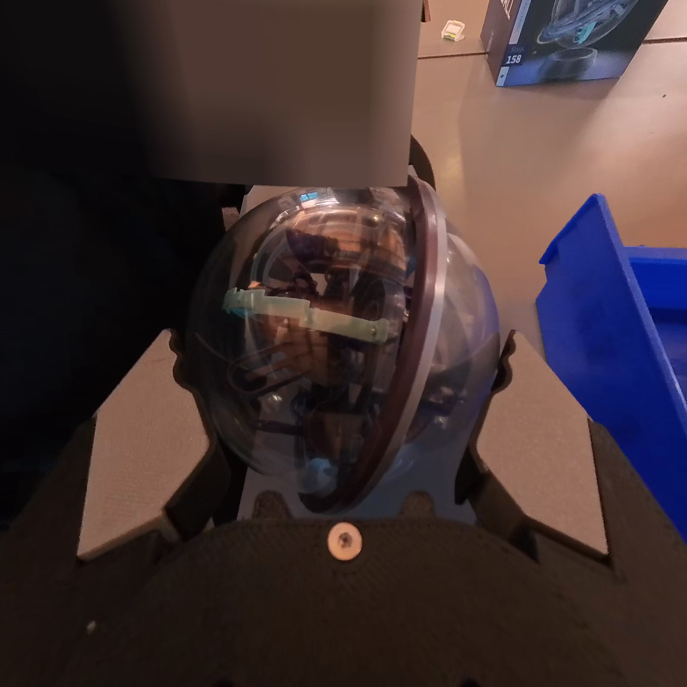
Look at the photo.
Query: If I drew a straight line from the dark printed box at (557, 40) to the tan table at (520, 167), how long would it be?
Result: 209 millimeters
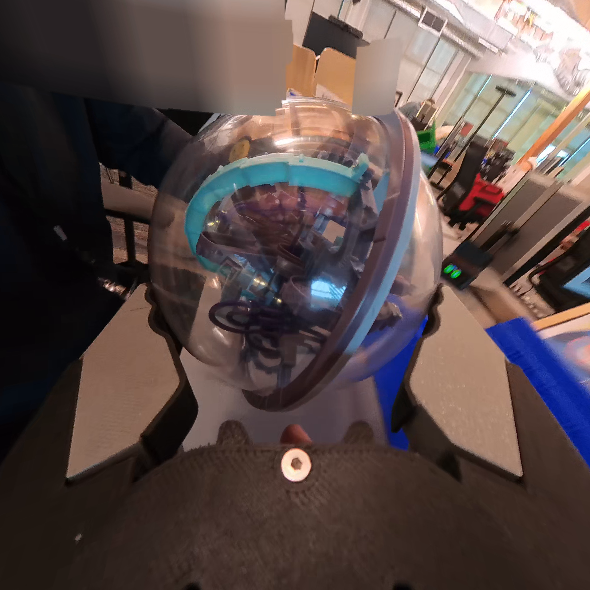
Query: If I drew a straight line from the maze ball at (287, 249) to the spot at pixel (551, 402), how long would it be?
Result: 386 millimeters
